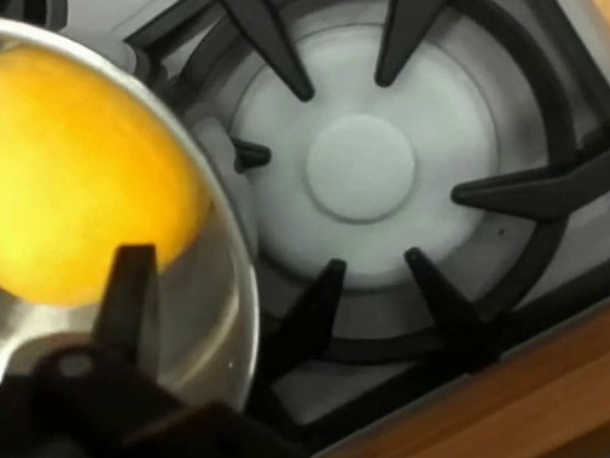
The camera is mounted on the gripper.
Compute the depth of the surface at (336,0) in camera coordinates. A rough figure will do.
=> Maybe 24cm.
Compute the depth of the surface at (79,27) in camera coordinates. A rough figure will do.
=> Maybe 26cm.
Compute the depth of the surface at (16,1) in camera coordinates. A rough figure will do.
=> Maybe 24cm.
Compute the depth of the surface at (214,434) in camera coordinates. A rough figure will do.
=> Maybe 9cm.
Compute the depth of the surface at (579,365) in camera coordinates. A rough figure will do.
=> Maybe 29cm.
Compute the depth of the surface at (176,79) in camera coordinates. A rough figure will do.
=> Maybe 25cm.
